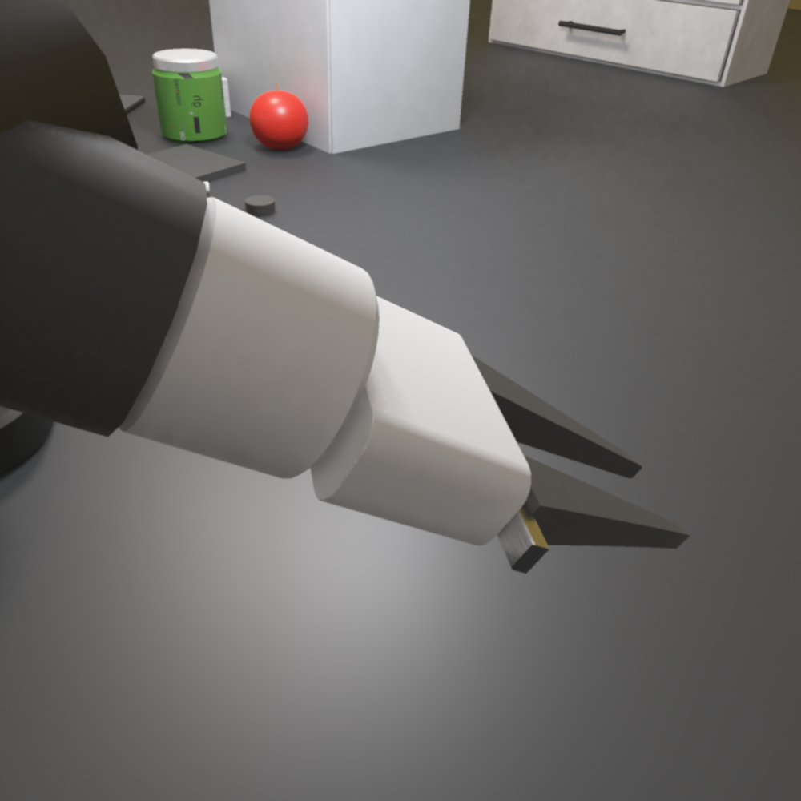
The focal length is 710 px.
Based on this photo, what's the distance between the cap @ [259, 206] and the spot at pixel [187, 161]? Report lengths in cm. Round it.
18
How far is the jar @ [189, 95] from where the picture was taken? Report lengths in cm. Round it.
89
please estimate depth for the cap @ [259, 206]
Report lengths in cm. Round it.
72
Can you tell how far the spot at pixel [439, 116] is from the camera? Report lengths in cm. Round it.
100
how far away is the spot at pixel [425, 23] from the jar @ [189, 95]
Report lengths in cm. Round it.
32
